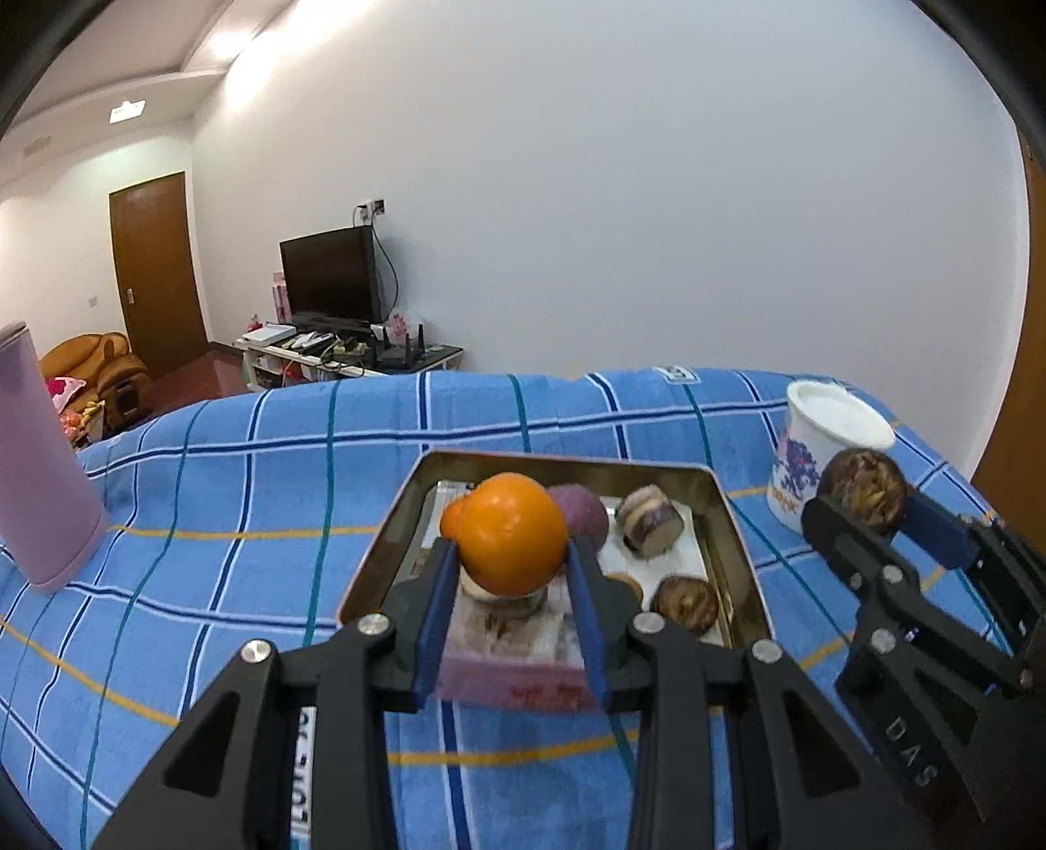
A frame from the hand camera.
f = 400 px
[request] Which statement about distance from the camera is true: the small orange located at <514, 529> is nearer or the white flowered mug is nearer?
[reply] The small orange is nearer
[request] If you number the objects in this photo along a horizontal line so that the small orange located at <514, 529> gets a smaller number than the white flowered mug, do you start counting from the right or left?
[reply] Left
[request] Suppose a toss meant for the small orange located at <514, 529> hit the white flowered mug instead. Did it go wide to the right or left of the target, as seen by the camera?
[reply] Right
